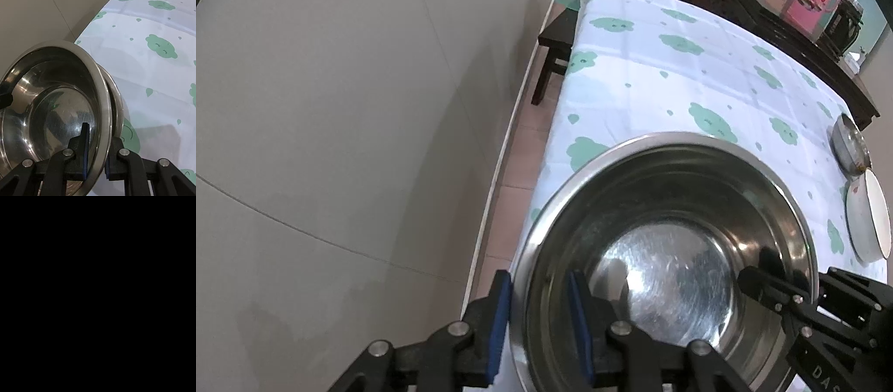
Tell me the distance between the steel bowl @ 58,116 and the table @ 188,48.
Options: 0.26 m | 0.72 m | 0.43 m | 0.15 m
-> 0.26 m
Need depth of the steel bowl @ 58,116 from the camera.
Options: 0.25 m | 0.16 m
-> 0.16 m
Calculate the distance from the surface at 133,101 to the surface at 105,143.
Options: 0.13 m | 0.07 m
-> 0.13 m
